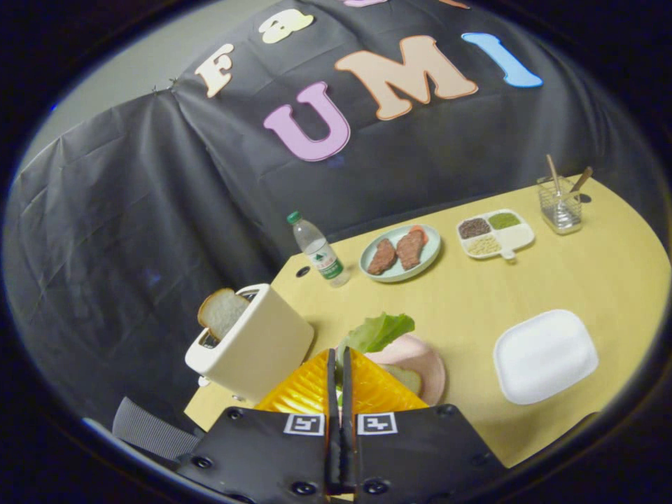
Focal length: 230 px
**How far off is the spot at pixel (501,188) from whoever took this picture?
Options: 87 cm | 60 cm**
60 cm

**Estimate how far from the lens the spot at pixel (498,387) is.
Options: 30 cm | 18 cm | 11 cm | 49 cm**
18 cm

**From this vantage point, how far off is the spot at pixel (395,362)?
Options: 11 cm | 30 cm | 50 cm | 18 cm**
30 cm

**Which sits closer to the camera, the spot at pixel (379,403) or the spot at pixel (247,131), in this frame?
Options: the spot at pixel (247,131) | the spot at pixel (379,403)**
the spot at pixel (379,403)

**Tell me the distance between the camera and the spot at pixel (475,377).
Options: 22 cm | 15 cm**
22 cm

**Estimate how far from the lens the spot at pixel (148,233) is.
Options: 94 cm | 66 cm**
66 cm

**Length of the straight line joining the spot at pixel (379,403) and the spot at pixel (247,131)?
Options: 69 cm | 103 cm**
103 cm

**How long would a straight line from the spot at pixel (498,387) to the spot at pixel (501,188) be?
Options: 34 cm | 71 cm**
71 cm

